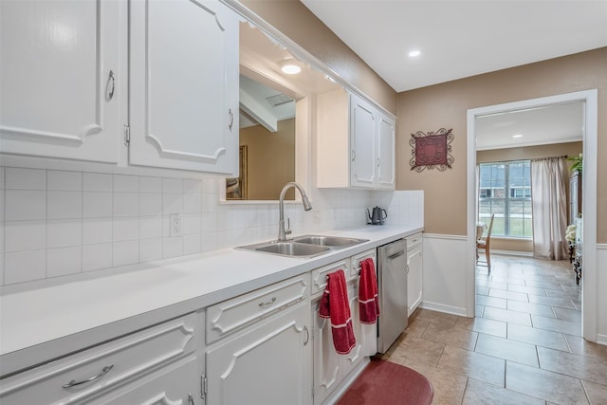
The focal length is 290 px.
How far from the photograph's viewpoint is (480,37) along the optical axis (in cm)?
239

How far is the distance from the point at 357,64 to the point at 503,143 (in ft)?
16.8

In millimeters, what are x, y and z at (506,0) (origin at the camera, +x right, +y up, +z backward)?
(1363, 1353, -1957)

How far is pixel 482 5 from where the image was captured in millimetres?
2004

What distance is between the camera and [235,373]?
3.47 feet

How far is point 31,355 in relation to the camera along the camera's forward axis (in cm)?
60

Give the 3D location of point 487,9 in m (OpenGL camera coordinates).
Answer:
(1.29, 1.35, -2.04)

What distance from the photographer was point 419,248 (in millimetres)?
3205

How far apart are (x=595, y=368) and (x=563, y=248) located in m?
4.82

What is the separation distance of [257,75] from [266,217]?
3.23 feet

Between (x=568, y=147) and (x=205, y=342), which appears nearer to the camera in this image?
(x=205, y=342)

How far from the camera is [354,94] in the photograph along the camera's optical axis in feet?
8.39

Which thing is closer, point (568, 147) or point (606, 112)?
point (606, 112)

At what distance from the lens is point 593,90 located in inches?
100.0

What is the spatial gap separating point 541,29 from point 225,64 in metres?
2.51

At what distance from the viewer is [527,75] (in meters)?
2.83

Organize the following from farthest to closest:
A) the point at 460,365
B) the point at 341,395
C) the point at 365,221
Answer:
the point at 365,221, the point at 460,365, the point at 341,395

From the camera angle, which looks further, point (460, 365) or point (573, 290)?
point (573, 290)

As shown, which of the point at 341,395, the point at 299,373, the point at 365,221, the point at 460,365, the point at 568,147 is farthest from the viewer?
the point at 568,147

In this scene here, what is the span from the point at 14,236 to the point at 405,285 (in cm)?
254

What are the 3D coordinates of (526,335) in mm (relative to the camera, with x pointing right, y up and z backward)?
(2002, -1190, -2619)

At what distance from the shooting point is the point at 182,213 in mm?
1498

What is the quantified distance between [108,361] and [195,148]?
81cm
